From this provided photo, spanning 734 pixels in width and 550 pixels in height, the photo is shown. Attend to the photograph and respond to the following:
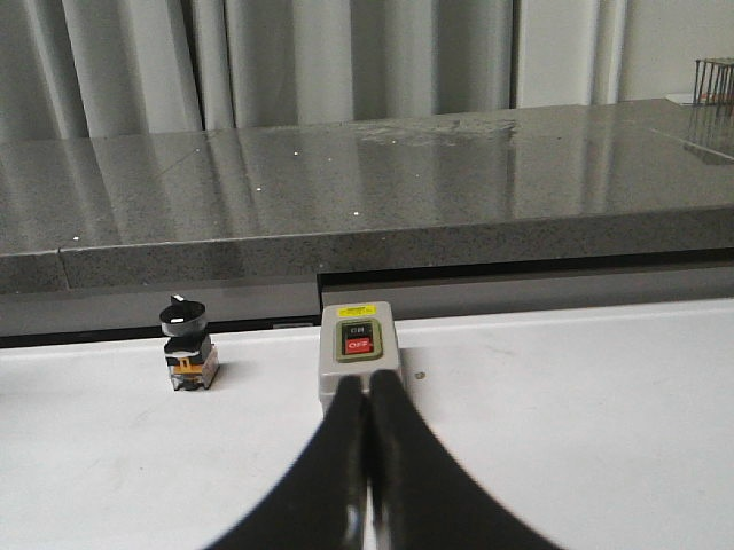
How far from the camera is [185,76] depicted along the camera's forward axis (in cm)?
104.1

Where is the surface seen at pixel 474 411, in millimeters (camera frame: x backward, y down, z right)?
(-408, 108, 80)

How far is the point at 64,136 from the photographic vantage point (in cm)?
109.3

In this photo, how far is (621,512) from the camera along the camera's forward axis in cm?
31.9

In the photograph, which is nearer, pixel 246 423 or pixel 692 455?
pixel 692 455

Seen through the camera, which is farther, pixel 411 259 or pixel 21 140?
pixel 21 140

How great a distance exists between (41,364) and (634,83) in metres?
1.060

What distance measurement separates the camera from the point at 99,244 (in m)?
0.508

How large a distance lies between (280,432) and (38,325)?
297 millimetres

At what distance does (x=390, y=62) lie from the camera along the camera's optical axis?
111.8 cm

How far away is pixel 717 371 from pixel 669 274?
11.7cm

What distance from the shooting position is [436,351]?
48.6 centimetres

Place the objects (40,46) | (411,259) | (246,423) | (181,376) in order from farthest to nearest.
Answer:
(40,46), (411,259), (181,376), (246,423)

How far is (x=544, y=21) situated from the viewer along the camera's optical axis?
1.022 m

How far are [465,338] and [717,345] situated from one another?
20.2 cm

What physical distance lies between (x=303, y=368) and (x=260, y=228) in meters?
0.137

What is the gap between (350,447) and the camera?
8.3 centimetres

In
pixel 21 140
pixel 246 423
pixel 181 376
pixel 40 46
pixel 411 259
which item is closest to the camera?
pixel 246 423

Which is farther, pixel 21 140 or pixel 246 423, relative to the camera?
pixel 21 140

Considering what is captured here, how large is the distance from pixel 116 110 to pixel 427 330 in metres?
0.854

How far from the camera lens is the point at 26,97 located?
3.590 ft

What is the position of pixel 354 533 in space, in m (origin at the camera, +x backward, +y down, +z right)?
(-0.063, 0.030, -0.001)

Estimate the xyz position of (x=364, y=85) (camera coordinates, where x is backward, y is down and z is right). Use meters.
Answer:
(-1.103, -0.344, 0.002)
